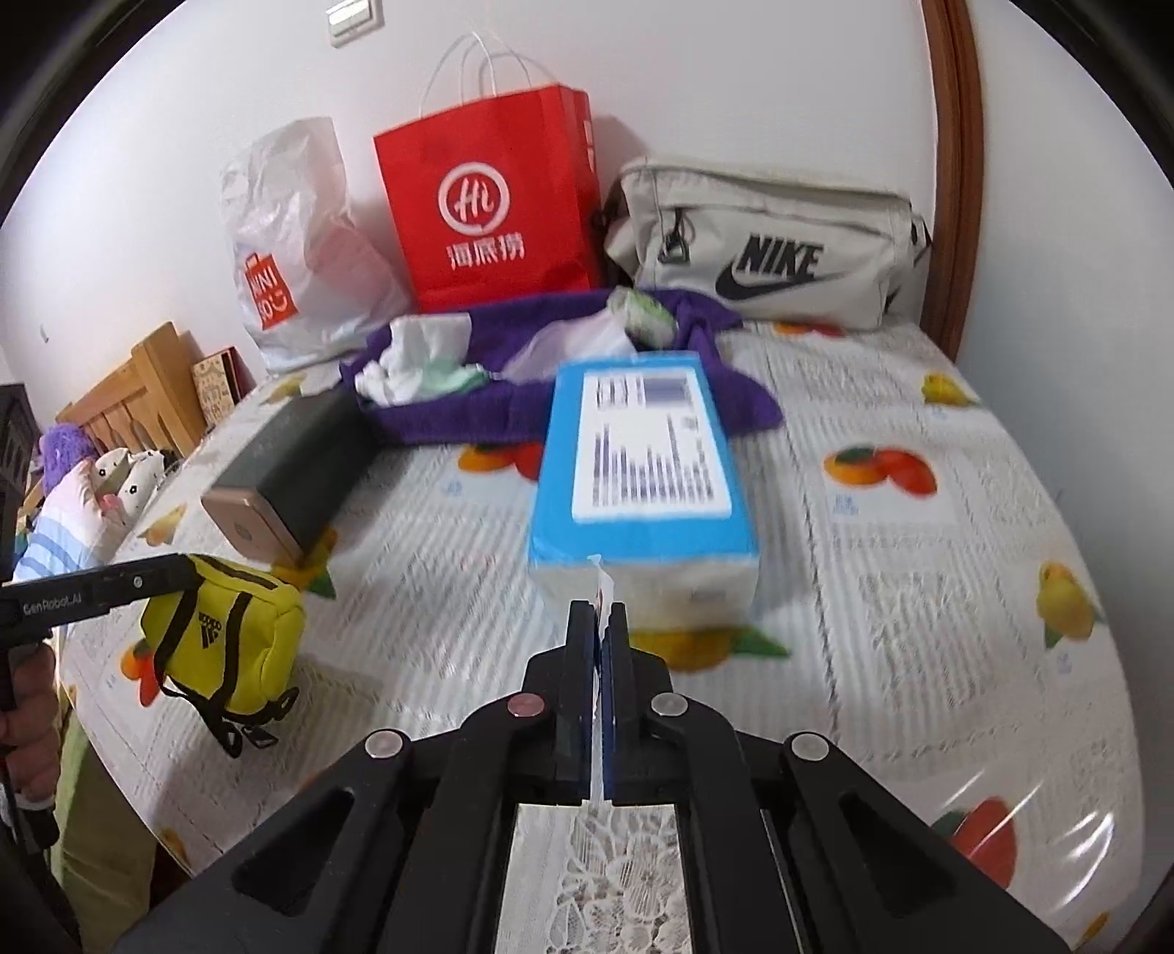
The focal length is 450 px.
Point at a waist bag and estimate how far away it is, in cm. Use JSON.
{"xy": [226, 641], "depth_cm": 14.5}
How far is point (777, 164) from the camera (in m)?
0.428
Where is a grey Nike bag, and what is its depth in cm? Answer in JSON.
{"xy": [776, 246], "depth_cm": 37.9}
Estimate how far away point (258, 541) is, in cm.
23.6
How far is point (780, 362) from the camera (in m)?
0.372
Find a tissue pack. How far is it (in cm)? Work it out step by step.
Location: (642, 501)
Edge pixels: (537, 491), (741, 491)
Size in pixels = 741 − 537 = 204 px
Physical size ≈ 8.6 cm
Distance from the camera = focal length × physical size / size in pixels = 450 × 8.6 / 204 = 19.0 cm
